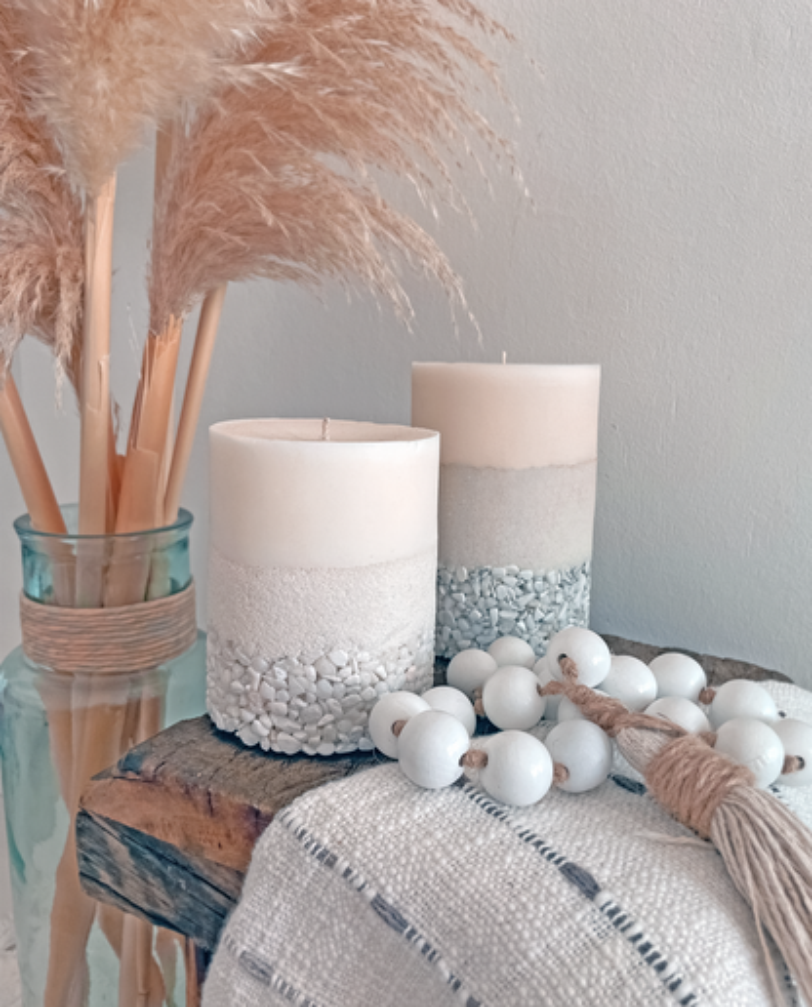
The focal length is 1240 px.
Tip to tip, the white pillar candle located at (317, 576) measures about 107 mm.
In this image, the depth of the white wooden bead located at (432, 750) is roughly 366 mm.
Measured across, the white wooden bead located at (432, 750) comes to 23 mm.
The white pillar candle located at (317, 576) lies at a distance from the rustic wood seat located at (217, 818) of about 82 mm.
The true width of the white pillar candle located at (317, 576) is 73 mm.
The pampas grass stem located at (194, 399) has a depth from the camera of 519 mm.
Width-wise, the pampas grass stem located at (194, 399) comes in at 8 mm.
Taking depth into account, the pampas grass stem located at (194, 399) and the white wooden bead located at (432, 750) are 216 mm apart.
